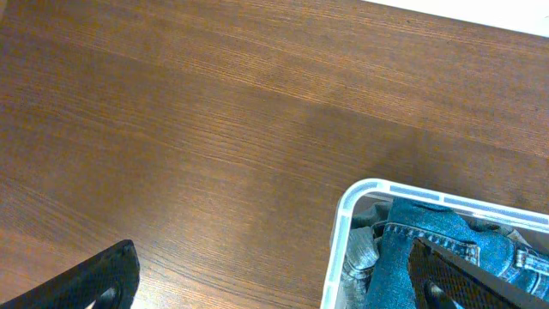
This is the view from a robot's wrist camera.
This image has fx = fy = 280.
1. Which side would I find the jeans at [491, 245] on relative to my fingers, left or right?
right
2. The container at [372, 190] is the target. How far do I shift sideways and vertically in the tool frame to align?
78 mm right and 50 mm down
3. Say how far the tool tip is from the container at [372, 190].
approx. 148 mm
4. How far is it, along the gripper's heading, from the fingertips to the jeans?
approx. 100 mm
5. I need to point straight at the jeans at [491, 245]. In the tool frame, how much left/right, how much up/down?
177 mm right and 93 mm down
